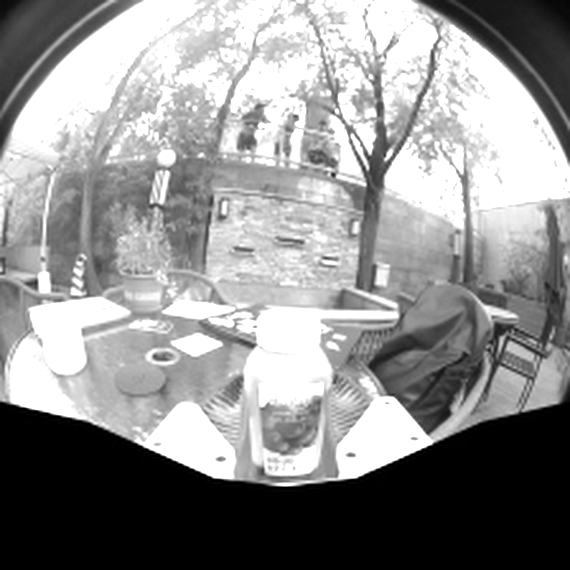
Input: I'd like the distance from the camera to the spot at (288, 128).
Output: approx. 3.24 metres
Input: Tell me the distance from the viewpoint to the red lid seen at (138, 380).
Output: approx. 0.25 metres
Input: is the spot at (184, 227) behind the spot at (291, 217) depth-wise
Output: no
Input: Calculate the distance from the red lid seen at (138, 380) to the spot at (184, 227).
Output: approx. 2.69 metres
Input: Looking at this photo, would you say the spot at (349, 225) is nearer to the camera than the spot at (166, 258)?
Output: no
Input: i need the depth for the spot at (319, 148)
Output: approx. 3.47 metres
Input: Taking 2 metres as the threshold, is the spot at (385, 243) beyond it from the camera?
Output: yes
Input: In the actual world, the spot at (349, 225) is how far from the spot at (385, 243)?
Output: approx. 0.81 metres
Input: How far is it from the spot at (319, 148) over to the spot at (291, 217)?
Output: approx. 1.52 metres
